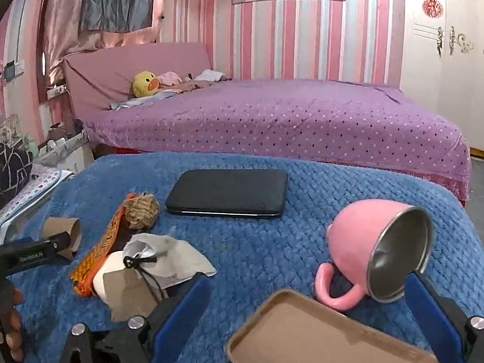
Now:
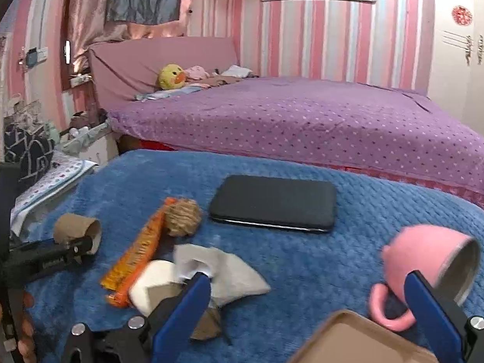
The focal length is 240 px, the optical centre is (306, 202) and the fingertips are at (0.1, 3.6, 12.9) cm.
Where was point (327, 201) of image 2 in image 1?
[277, 187]
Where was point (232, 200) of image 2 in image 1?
[187, 192]
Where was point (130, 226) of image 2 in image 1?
[99, 224]
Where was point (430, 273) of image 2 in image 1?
[367, 245]
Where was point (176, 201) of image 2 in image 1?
[135, 195]
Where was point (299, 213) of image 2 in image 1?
[250, 200]
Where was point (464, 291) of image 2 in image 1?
[420, 268]
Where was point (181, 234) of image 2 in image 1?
[140, 226]
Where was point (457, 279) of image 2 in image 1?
[412, 255]
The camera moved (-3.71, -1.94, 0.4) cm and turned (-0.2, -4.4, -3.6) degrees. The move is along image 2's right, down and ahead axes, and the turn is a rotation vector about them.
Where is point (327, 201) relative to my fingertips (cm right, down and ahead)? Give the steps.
In image 1: (277, 187)
Lens distortion: small
Without the rotation = (277, 187) rotated by (0.2, 4.4, 3.6) degrees = (297, 185)
Disparity in x = 297 - 327 = -30 px
Pixels from centre = 297 - 306 = -9 px
Depth = (focal length * move right - pixels from centre * move ahead) / disparity = (240 * (-3.71) - (-9) * 0.4) / (-30) = (-890.4 - (-3.6)) / (-30) = -886.8 / (-30) = 29.6 cm
Right of the camera = (x - centre x) * depth / focal length = (327 - 306) * 29.6 / 240 = 2.6 cm
Down from the camera = (y - centre y) * depth / focal length = (201 - 202) * 29.6 / 240 = -0.1 cm
From the fingertips = (right, down, depth) - fingertips = (2.6, -0.1, 29.6) - (0.1, 3.6, 12.9) = (2.5, -3.7, 16.7) cm
Between the fingers? no
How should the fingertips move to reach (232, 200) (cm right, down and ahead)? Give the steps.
In image 1: (187, 192)
Lens distortion: too large to triangulate
Estimated depth ≈ 28.9 cm
Right of the camera ≈ -9.2 cm
Down from the camera ≈ -0.3 cm
From the fingertips = (right, down, depth) - fingertips = (-9.2, -0.3, 28.9) - (0.1, 3.6, 12.9) = (-9.3, -3.9, 16.0) cm
Between the fingers? no
